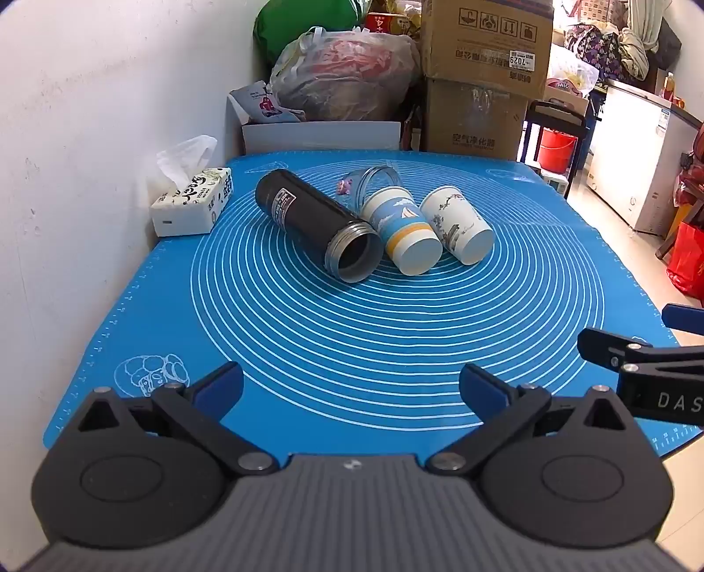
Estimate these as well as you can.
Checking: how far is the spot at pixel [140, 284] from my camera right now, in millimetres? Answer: About 327mm.
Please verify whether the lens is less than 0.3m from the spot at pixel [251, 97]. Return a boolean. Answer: False
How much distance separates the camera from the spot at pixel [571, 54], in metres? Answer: About 0.580m.
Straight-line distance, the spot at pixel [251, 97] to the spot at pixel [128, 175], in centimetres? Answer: About 36.5cm.
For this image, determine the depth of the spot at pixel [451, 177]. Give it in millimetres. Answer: About 552mm.
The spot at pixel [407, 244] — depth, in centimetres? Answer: About 30.7cm.
